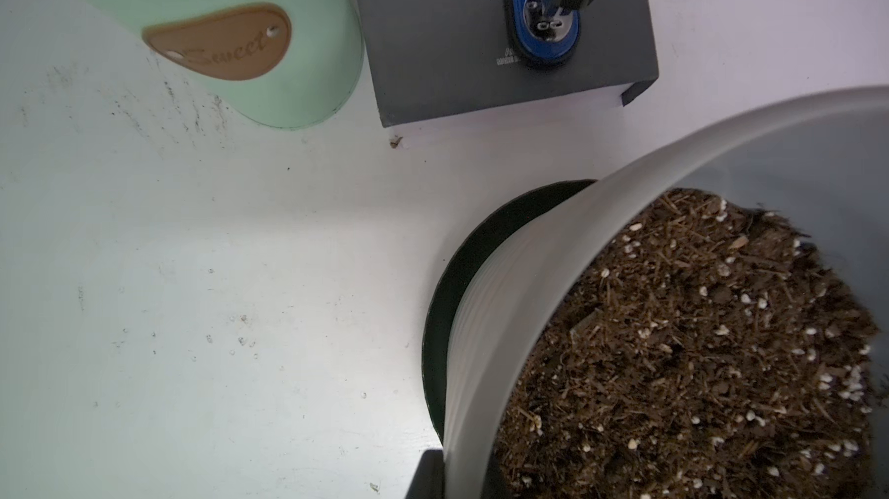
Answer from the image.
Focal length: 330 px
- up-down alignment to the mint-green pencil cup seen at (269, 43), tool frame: Up 109 millimetres
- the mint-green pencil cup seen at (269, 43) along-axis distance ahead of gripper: 116 millimetres
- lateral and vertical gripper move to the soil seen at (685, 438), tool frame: Right 99 millimetres / down 37 millimetres
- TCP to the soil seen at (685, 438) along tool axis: 38 millimetres
